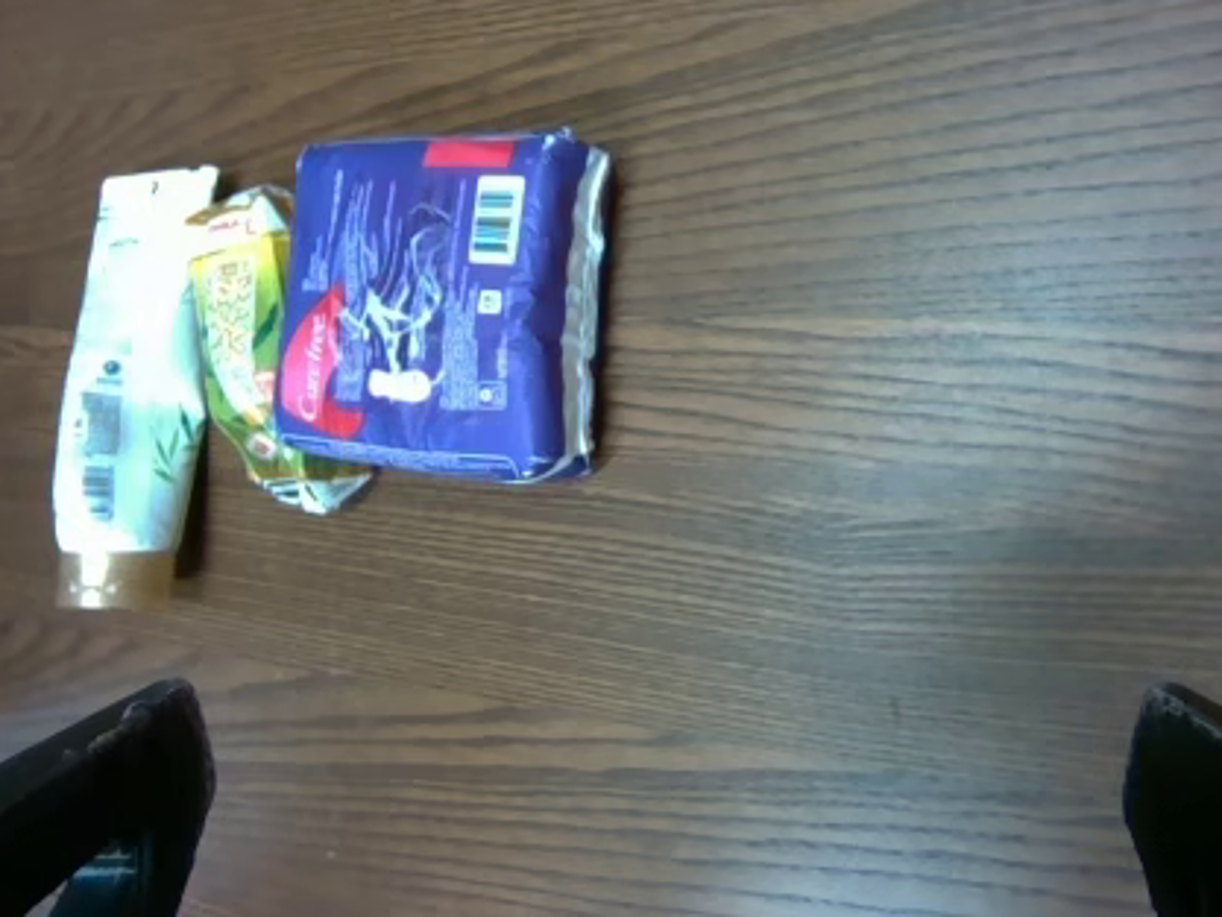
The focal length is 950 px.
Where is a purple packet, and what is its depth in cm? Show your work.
Position in the image: (443, 303)
Endpoints: (431, 471), (452, 138)
Span in the image = √((452 - 431)² + (471 - 138)²) = 334 px
True span ≈ 12.6 cm
Distance = focal length × true span / span in the image = 950 × 12.6 / 334 = 35.8 cm
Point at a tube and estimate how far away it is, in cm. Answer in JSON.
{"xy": [130, 405], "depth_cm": 44.4}
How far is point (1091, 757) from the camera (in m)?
0.32
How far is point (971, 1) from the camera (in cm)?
34.6
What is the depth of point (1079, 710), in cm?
32.2
